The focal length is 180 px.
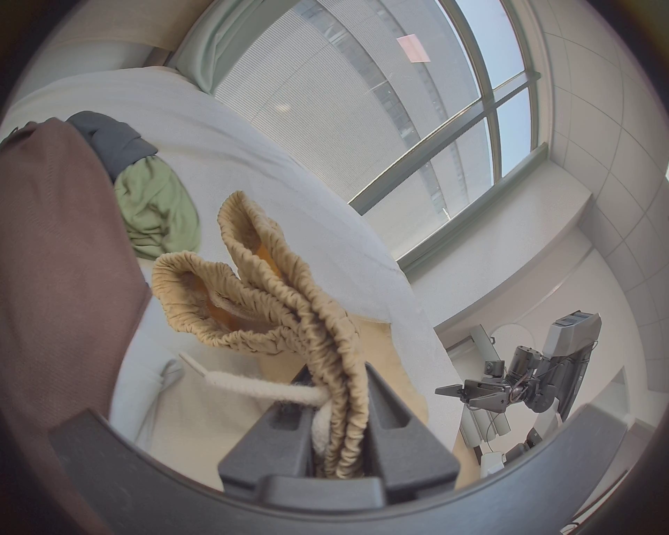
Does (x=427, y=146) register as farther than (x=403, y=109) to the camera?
Yes

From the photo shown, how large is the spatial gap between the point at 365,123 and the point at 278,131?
1.925 feet

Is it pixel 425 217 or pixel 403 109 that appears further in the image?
pixel 425 217

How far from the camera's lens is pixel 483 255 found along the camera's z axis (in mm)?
1635

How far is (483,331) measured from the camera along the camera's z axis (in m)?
1.69

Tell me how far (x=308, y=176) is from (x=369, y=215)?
0.82 metres

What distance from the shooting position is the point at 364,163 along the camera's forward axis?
1275 mm

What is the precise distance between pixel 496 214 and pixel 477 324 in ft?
4.71

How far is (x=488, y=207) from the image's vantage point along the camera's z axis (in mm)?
1633

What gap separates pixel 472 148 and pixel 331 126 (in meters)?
1.36

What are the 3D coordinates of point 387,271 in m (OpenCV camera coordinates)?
(0.277, 0.019, 0.921)

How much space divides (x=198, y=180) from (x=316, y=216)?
37.5 centimetres

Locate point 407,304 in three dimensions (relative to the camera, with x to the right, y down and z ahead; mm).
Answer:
(362, 178, 846)

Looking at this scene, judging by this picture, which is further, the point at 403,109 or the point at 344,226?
the point at 403,109

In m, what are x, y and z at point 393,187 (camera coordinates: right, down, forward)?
(0.477, -0.657, 1.352)

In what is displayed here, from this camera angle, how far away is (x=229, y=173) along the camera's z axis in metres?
0.32

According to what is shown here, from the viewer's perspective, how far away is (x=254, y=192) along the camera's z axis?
14.15 inches

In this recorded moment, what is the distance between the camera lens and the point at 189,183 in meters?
0.22

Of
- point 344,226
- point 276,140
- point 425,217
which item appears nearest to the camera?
point 344,226

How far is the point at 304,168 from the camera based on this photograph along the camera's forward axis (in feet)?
3.16

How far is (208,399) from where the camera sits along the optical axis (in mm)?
112

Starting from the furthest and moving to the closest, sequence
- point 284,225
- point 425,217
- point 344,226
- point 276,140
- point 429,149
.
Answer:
point 425,217
point 429,149
point 276,140
point 344,226
point 284,225

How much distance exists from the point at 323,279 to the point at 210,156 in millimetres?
356
